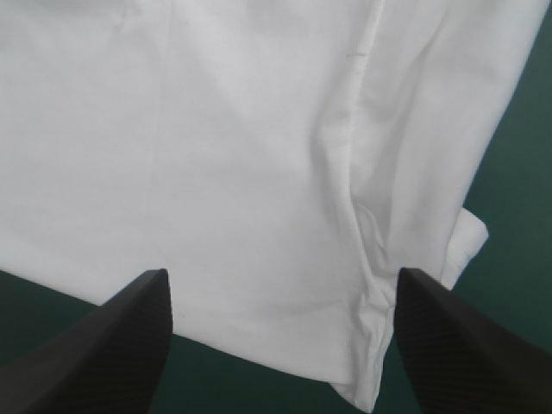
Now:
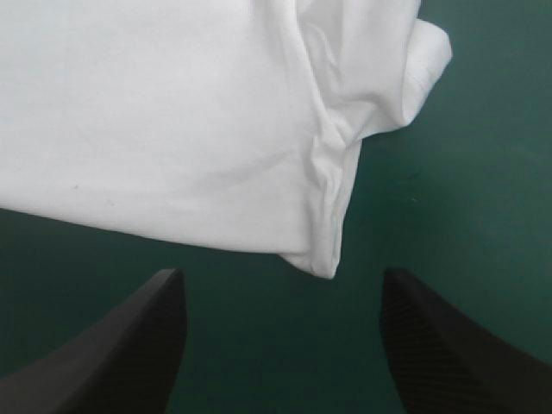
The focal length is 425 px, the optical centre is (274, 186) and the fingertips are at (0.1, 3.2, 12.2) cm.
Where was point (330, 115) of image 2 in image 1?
[376, 280]
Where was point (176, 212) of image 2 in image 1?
[238, 332]
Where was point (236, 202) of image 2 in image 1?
[290, 332]
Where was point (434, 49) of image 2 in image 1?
[472, 237]
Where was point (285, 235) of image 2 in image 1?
[330, 368]
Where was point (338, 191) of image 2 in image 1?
[380, 344]
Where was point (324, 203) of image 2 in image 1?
[368, 352]
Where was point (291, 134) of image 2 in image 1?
[341, 287]
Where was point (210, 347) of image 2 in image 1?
out of view
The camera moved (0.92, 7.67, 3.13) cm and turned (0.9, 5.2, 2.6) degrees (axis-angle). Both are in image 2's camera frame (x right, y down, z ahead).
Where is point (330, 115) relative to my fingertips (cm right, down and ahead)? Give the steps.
In image 1: (376, 280)
Lens distortion: small
Corrected for the turn = (376, 280) rotated by (-0.9, -5.2, -2.6) degrees = (340, 281)
Shift in y = 281 − 115 = 166 px
Pixels from centre = 281 − 186 = 95 px
Depth = (focal length × move down − pixels from centre × move ahead) / shift = (425 × 7.67 − 95 × 3.13) / 166 = (3259.75 − 297.35) / 166 = 2962.4 / 166 = 17.8 cm
Right of the camera = (x − centre x) × depth / focal length = (330 − 274) × 17.8 / 425 = 2.3 cm
Down from the camera = (y − centre y) × depth / focal length = (115 − 186) × 17.8 / 425 = -3.0 cm
Offset = (right, down, depth) − fingertips = (2.3, -3.0, 17.8) − (0.1, 3.2, 12.2) = (2.2, -6.2, 5.6) cm
Between the fingers? no
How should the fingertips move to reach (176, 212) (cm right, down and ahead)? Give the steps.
In image 1: (238, 332)
Lens distortion: small
Corrected for the turn = (238, 332) rotated by (-0.9, -5.2, -2.6) degrees = (205, 344)
Shift in y = 344 − 212 = 132 px
Pixels from centre = 344 − 186 = 158 px
Depth = (focal length × move down − pixels from centre × move ahead) / shift = (425 × 7.67 − 158 × 3.13) / 132 = (3259.75 − 494.54) / 132 = 2765.21 / 132 = 20.9 cm
Right of the camera = (x − centre x) × depth / focal length = (176 − 274) × 20.9 / 425 = -4.8 cm
Down from the camera = (y − centre y) × depth / focal length = (212 − 186) × 20.9 / 425 = 1.3 cm
Offset = (right, down, depth) − fingertips = (-4.8, 1.3, 20.9) − (0.1, 3.2, 12.2) = (-4.9, -1.9, 8.7) cm
Between the fingers? no
